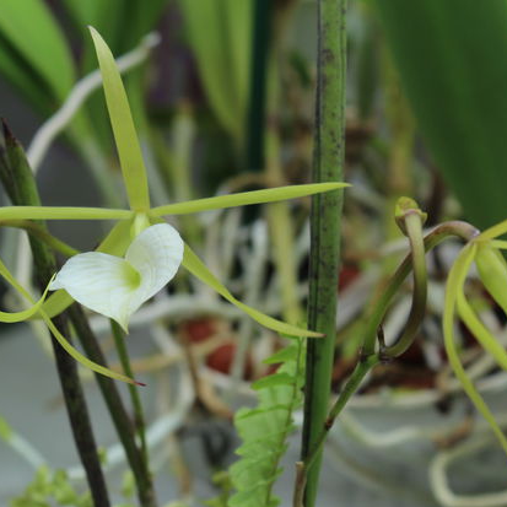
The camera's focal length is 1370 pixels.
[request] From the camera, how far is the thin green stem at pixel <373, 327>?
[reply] 39.3 cm
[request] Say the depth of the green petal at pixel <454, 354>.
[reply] 38.5 cm
